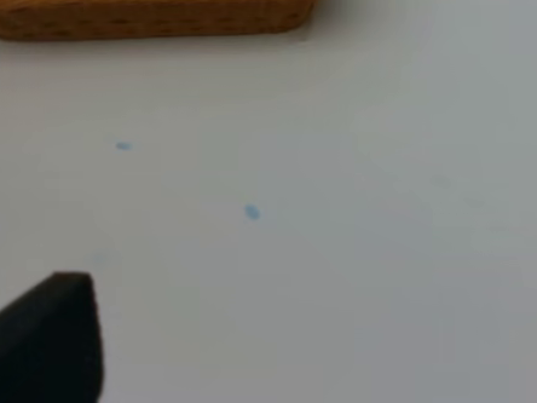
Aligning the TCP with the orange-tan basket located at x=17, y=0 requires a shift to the left.
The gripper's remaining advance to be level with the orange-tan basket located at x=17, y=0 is 31.5 centimeters.
